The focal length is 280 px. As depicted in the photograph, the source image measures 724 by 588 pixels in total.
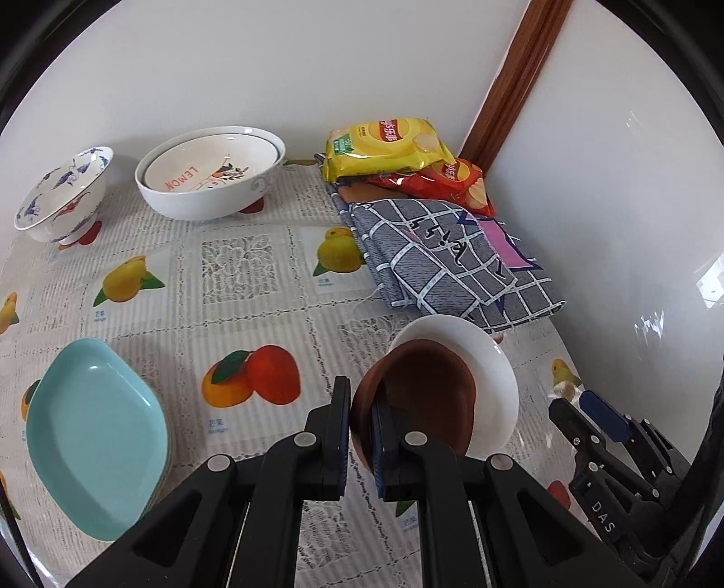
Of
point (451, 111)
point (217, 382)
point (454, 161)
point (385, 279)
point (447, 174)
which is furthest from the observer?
point (451, 111)

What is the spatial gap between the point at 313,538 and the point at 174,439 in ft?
0.429

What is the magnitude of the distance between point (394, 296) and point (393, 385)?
0.484 ft

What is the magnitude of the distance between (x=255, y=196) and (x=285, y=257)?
0.082m

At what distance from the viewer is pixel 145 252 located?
0.800 feet

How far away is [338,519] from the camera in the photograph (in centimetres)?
16.9

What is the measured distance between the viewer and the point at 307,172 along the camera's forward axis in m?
0.395

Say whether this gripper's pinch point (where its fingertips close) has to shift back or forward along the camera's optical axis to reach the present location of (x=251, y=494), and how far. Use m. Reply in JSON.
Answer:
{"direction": "back", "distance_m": 0.067}

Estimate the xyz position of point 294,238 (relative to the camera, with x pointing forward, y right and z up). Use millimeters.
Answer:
(298, -70, 86)

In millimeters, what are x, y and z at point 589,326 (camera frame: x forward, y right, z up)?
(387, 433, -21)

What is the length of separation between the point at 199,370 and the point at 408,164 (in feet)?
1.157

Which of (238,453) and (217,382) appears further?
(217,382)

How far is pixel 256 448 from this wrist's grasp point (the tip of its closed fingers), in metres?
0.115

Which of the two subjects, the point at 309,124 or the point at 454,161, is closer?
the point at 454,161

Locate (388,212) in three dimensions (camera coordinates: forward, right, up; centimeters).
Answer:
(30.5, 3.6, 11.9)

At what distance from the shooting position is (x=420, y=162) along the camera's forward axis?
0.337 meters

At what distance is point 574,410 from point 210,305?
30.6 centimetres

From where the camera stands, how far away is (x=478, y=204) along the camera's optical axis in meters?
0.376

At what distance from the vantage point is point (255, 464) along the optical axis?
2.72 inches

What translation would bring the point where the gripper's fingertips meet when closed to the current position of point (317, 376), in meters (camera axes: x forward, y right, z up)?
(0.099, -0.033, -0.017)

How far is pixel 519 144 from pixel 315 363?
1.904 ft

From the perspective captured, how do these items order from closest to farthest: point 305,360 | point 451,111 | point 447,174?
1. point 305,360
2. point 447,174
3. point 451,111

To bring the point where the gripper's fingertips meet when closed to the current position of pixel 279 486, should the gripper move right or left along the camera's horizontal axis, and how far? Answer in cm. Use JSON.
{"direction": "left", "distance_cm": 1.9}

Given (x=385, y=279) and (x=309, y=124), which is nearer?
(x=385, y=279)

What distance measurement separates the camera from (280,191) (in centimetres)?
35.2

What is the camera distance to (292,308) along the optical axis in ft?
0.846

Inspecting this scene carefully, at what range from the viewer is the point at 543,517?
0.144 feet
